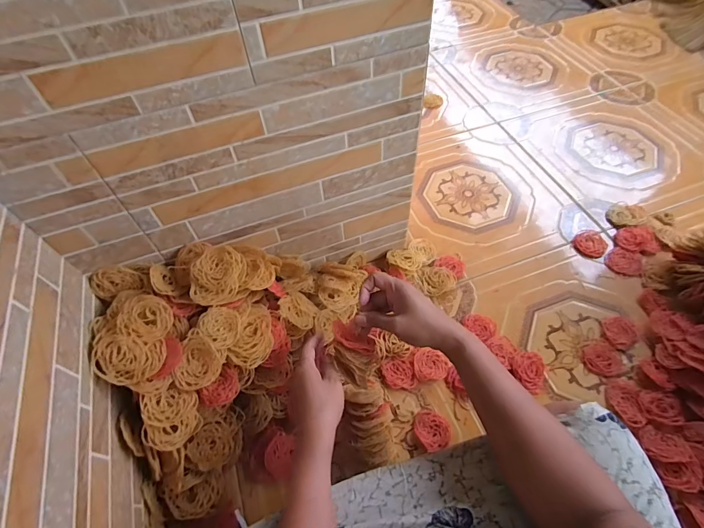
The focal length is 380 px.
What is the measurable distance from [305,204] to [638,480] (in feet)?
1.69

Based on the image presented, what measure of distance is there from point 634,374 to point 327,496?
532mm

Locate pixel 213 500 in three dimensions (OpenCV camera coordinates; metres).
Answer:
(-0.183, 0.313, 0.506)

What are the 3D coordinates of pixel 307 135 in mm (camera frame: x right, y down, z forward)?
(-56, -163, 484)

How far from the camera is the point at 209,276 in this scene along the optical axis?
0.50 metres

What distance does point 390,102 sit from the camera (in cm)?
49.0

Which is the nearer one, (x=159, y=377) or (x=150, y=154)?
(x=150, y=154)

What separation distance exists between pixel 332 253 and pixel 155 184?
12.63 inches

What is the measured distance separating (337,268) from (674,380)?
55.3 centimetres

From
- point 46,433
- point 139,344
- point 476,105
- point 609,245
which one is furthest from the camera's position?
point 476,105

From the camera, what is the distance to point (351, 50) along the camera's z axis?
1.381 feet

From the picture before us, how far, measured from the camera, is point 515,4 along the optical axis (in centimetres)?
159.4

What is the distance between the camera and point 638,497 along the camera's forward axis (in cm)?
38.5

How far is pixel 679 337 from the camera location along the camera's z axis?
620mm

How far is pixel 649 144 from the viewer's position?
0.93 metres

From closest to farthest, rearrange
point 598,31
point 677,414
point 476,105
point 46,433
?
point 46,433 < point 677,414 < point 476,105 < point 598,31

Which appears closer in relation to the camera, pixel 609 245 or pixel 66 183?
pixel 66 183

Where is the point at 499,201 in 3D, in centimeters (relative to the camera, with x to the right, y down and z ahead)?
(32.7, -13.9, 84.7)

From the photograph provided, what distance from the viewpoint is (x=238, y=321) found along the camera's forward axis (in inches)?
20.21

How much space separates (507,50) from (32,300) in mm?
1368

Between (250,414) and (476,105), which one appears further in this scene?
(476,105)

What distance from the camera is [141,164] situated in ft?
1.43

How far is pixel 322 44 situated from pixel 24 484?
0.49 m
